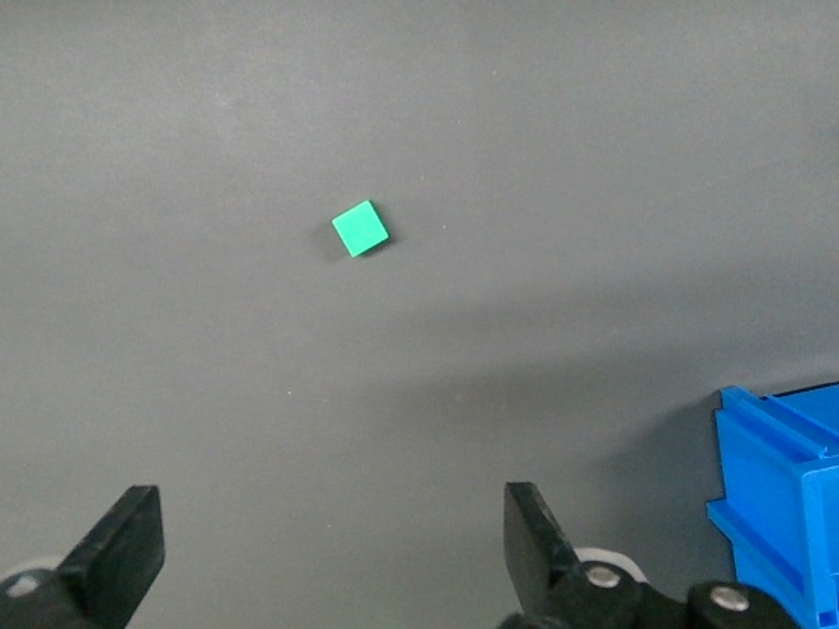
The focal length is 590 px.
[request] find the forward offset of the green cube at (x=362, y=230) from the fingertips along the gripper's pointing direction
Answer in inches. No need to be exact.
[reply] About 14 inches along the axis.
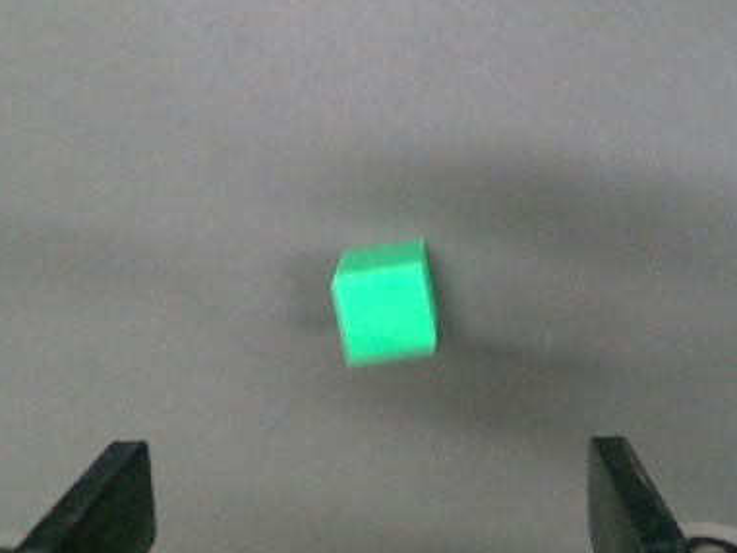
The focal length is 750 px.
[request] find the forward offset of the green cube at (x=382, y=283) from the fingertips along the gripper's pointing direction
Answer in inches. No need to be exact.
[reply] About 5 inches along the axis.
